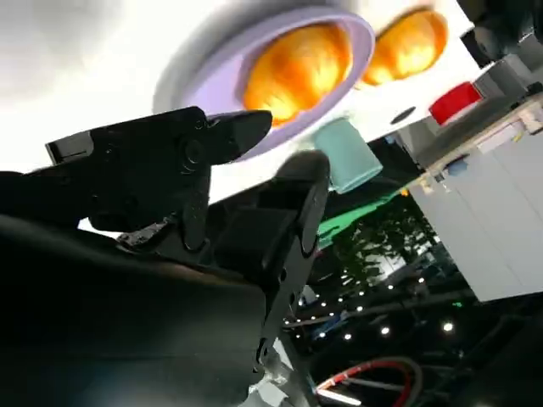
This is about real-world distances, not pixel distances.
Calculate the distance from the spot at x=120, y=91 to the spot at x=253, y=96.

approx. 10.0 centimetres

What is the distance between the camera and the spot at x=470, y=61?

approx. 57.7 centimetres

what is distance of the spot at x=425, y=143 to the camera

approx. 214.6 centimetres

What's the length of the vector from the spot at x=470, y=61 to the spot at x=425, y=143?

approx. 170.5 centimetres

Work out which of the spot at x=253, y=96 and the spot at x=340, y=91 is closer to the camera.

the spot at x=253, y=96

